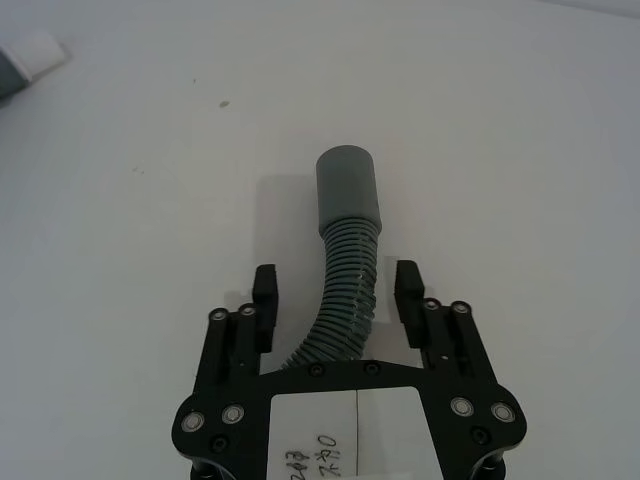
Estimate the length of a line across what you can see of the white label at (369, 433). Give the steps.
Physical span ≈ 4.1 cm
Opposite edges: (269, 433), (429, 433)
Apparent span = 429 − 269 = 160 px
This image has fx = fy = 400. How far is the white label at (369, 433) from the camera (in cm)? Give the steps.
Distance = focal length × physical span ÷ apparent span = 400 × 4.1 ÷ 160 = 10.2 cm
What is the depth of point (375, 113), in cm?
23.2
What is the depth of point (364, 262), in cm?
16.7
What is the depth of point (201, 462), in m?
0.098
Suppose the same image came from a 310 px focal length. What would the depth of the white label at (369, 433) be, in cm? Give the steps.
Distance = focal length × physical span ÷ apparent span = 310 × 4.1 ÷ 160 = 7.9 cm
